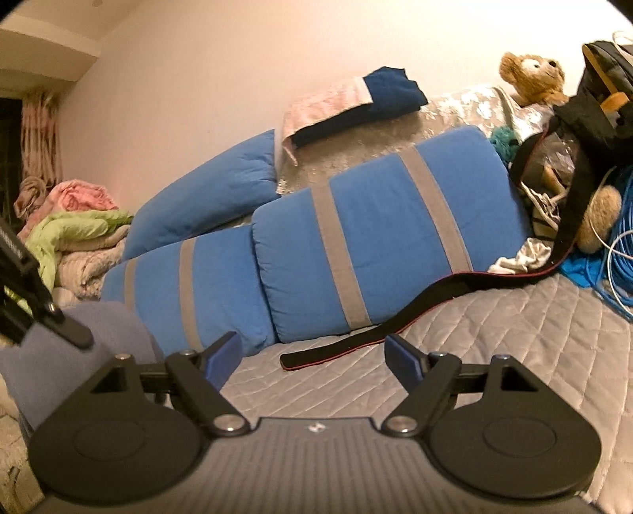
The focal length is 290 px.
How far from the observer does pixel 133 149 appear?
106.2 cm

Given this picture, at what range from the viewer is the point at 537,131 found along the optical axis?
433 mm

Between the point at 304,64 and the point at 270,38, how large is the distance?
0.19 m

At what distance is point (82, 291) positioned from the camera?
747 millimetres

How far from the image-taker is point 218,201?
778 mm

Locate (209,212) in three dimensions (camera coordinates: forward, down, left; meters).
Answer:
(0.791, -0.154, 0.300)

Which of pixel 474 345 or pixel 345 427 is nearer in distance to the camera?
pixel 345 427

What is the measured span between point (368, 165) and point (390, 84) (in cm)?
24.4

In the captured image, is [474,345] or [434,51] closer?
[474,345]

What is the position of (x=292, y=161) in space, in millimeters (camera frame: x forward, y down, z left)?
(712, -269, 56)

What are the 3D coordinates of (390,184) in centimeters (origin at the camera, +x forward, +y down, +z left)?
(56.9, -16.8, -15.5)

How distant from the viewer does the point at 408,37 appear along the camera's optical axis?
707 mm

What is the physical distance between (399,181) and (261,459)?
588 millimetres

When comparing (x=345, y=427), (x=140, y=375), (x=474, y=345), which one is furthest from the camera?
(x=474, y=345)

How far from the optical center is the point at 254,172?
0.79m

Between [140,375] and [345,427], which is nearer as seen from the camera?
[345,427]

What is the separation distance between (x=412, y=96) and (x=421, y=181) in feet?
0.81

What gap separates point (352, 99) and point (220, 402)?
71.4 centimetres

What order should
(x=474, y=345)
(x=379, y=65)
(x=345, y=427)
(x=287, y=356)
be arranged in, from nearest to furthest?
(x=345, y=427) → (x=474, y=345) → (x=287, y=356) → (x=379, y=65)

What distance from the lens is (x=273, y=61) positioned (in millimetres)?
851

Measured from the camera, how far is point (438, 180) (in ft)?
1.75

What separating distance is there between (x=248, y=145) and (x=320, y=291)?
22.30 inches

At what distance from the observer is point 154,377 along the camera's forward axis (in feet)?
0.26
